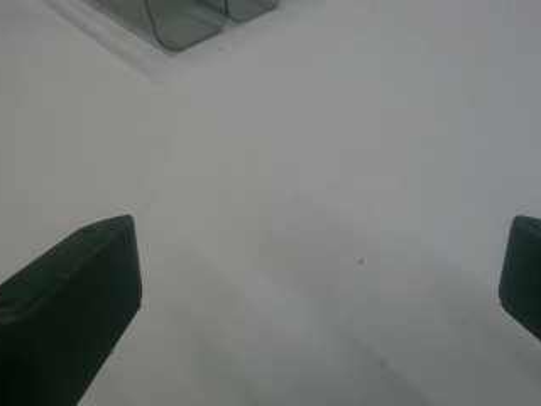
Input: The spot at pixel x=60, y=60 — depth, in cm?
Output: The depth is 27.4 cm.
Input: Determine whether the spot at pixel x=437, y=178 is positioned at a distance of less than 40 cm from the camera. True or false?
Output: True
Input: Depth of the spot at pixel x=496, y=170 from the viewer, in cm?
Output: About 18.3 cm.
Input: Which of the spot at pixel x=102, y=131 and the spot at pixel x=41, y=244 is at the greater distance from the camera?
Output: The more distant is the spot at pixel x=102, y=131.
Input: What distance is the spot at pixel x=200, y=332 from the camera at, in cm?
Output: Estimated at 13.7 cm.
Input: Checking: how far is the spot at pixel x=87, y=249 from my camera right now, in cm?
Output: Its depth is about 7.3 cm.
